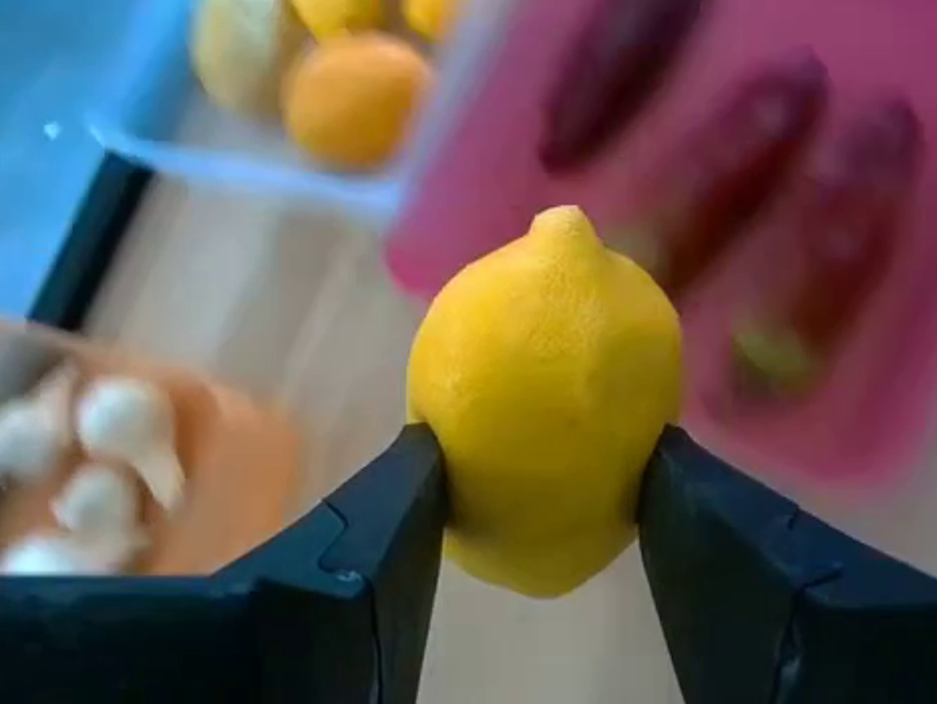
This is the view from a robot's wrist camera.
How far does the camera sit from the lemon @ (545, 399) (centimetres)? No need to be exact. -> It's roughly 9cm from the lens.
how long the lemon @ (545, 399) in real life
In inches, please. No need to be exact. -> It's 2in long.
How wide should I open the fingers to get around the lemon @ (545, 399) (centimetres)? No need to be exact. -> My estimate is 4cm.
